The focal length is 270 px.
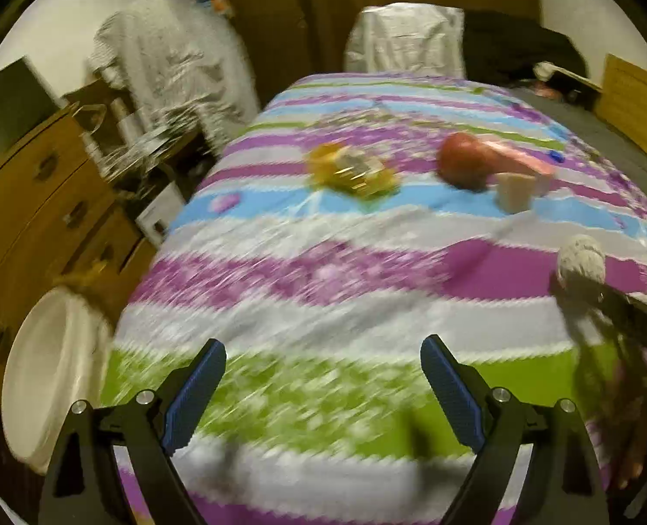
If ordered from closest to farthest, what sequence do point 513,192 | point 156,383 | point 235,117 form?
point 156,383
point 513,192
point 235,117

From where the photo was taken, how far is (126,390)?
0.146 m

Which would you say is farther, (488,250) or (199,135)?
(199,135)

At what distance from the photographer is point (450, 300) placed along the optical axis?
0.175 m

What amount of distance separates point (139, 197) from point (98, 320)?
768mm

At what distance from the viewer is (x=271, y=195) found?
305mm

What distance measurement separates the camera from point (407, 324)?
0.550 ft

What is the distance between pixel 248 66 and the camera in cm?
170.3

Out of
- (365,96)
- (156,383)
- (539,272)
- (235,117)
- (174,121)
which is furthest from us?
(235,117)

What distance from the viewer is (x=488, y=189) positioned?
0.279 m

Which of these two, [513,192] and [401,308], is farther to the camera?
[513,192]

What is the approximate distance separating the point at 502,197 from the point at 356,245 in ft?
0.624

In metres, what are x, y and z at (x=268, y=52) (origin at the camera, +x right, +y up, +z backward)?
(-0.497, 1.906, -1.810)

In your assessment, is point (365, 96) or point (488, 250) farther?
point (365, 96)

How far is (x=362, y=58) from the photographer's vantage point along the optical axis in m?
1.259

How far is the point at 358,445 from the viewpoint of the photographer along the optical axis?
11.9cm

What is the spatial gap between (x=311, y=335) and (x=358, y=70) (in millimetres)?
1754

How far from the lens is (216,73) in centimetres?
112.0

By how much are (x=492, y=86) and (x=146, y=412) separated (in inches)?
57.57

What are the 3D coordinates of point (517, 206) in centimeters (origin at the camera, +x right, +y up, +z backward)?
(21.9, 6.6, -23.7)

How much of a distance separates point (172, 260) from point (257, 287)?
11.8 centimetres

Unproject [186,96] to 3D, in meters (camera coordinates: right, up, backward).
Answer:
(-0.655, 0.802, -0.963)

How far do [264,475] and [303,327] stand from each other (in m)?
0.100
